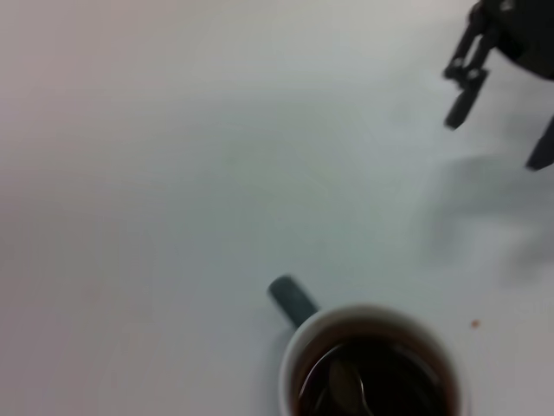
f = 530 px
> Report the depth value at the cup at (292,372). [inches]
9.7 inches.
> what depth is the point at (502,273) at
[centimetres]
32.1 centimetres.
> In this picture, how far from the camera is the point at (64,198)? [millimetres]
405 millimetres.
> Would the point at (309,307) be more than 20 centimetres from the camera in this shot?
Yes.
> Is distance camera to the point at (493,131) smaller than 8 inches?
No.
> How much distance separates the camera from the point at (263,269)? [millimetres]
350 millimetres.
